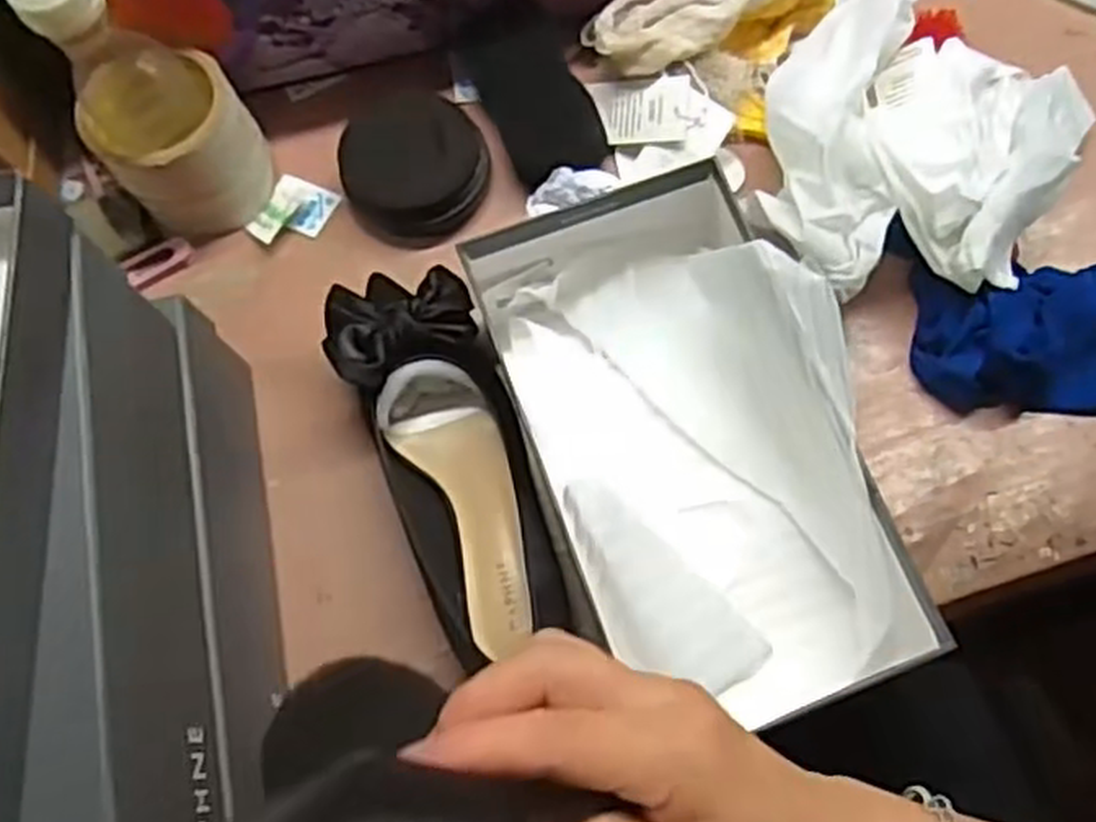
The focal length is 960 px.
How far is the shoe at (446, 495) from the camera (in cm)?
53.8
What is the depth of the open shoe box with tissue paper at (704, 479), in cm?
52.8
